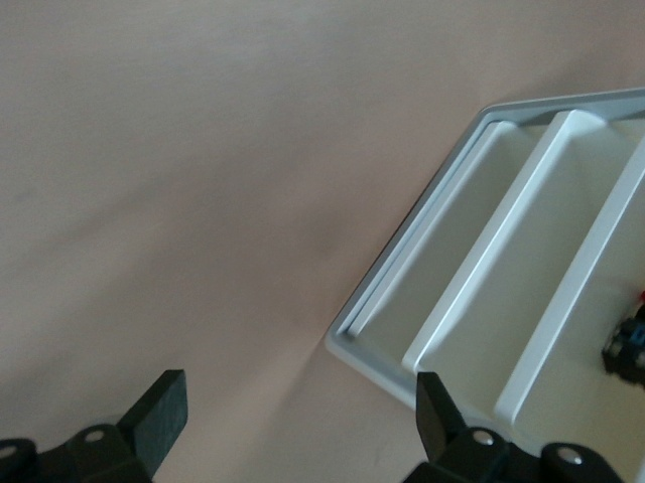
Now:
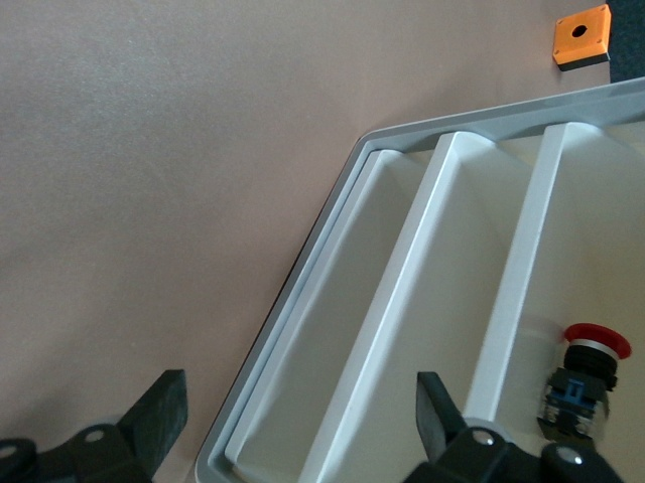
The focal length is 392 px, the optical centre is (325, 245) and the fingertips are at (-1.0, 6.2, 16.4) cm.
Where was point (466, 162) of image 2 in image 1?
[575, 138]
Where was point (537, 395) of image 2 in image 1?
[605, 335]
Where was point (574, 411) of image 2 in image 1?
[637, 349]
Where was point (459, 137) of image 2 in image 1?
[573, 115]
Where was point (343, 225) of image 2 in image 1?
[455, 184]
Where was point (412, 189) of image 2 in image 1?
[521, 159]
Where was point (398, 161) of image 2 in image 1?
[513, 133]
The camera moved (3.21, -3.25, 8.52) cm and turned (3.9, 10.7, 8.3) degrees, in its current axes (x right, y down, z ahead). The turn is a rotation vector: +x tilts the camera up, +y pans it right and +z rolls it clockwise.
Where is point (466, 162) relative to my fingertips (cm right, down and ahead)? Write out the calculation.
Match in image 1: (575, 138)
Lens distortion: small, but there's too little parallax to triangulate reliably
Estimated depth ≈ 26.7 cm
Right of the camera = (x - centre x) * depth / focal length = (466 - 325) * 26.7 / 392 = 9.6 cm
Down from the camera = (y - centre y) * depth / focal length = (162 - 245) * 26.7 / 392 = -5.7 cm
Offset = (right, down, depth) - fingertips = (9.6, -5.7, 26.7) - (-1.0, 6.2, 16.4) = (10.6, -11.9, 10.3) cm
Between the fingers? no
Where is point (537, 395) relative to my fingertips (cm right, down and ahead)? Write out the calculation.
Match in image 1: (605, 335)
Lens distortion: small
Without the rotation = (605, 335) rotated by (-3.9, -10.7, -8.3) degrees = (520, 319)
Disparity in y = 319 - 395 = -76 px
Pixels from centre = 319 - 245 = 74 px
Depth = (focal length * move down - pixels from centre * move ahead) / disparity = (392 * (-3.25) - 74 * 8.52) / (-76) = (-1274 - 630.48) / (-76) = -1904.48 / (-76) = 25.1 cm
Right of the camera ≈ 13.8 cm
Down from the camera ≈ 9.7 cm
Offset = (right, down, depth) - fingertips = (13.8, 9.7, 25.1) - (-1.0, 6.2, 16.4) = (14.8, 3.5, 8.7) cm
Between the fingers? no
